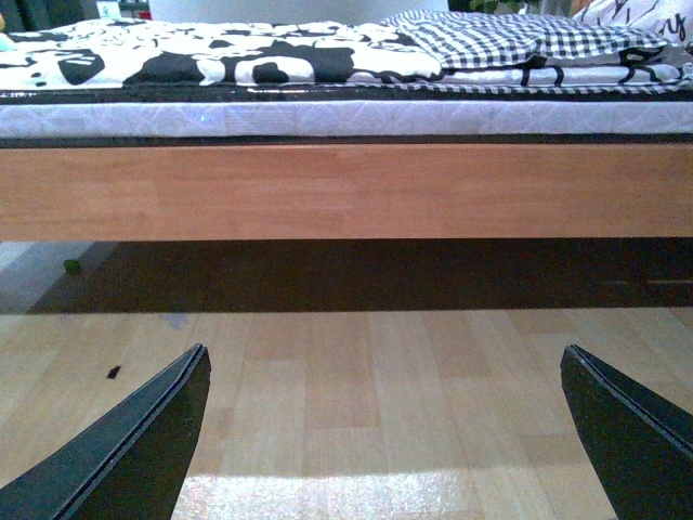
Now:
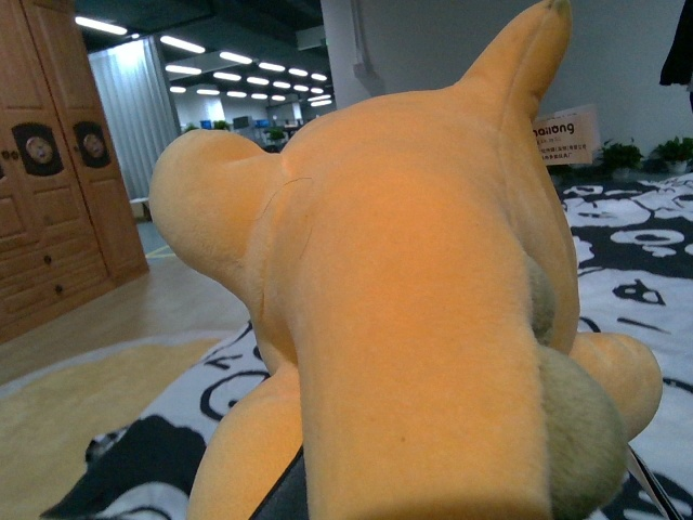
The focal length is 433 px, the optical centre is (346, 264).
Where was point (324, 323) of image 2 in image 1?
moved
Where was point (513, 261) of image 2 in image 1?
moved
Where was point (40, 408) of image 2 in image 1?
out of view
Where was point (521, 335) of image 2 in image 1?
moved
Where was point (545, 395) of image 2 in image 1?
moved
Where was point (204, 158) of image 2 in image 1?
out of view
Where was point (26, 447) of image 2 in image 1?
out of view
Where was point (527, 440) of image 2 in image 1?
moved
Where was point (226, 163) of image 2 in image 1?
out of view
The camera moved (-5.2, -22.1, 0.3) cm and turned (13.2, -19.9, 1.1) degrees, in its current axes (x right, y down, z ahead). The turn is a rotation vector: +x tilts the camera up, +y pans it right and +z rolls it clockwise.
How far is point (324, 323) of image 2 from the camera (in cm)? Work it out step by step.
In image 1: it moved, so can't triangulate
Depth ≈ 7.0 cm
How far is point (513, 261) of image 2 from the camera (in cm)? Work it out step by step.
In image 1: it moved, so can't triangulate
Depth ≈ 7.0 cm
